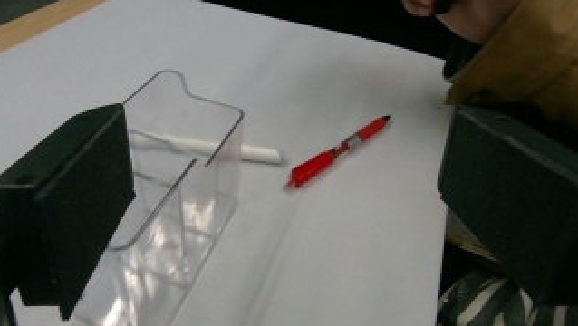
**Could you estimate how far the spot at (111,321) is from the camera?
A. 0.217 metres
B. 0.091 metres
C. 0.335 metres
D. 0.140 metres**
A

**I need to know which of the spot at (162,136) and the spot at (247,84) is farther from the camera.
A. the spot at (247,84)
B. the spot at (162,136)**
A

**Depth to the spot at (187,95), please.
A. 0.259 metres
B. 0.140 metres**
A

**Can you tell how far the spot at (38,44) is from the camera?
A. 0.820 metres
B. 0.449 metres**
B

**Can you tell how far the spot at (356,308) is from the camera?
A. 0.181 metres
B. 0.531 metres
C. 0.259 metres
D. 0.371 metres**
C

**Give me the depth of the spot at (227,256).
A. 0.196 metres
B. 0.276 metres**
B

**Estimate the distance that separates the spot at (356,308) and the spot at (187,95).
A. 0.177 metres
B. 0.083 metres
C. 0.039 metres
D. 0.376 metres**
A

